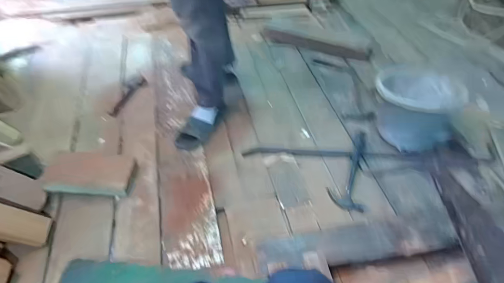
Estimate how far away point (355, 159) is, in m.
1.072
